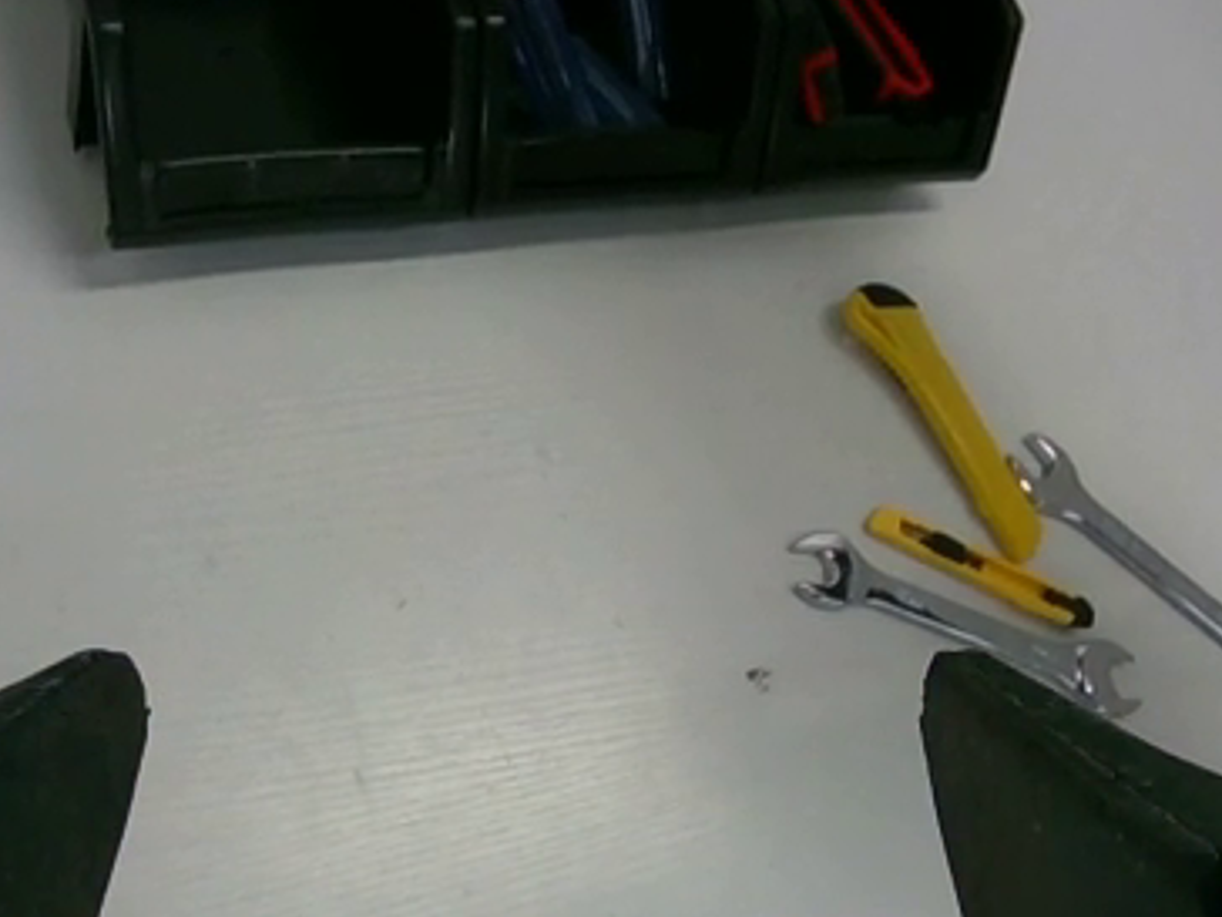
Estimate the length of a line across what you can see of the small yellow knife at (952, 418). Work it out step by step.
True size ≈ 12.3 cm
Edges: (864, 290), (1039, 544)
Size in the image = √((1039 − 864)² + (544 − 290)²) = 308 px
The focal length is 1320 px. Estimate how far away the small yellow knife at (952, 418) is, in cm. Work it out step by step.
Distance from the camera = focal length × true size ÷ size in the image = 1320 × 12.3 ÷ 308 = 52.7 cm
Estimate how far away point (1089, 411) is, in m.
0.565
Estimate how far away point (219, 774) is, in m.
0.380
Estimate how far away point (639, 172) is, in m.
0.477
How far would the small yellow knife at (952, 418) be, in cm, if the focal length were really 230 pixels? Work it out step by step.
Distance from the camera = focal length × true size ÷ size in the image = 230 × 12.3 ÷ 308 = 9.2 cm
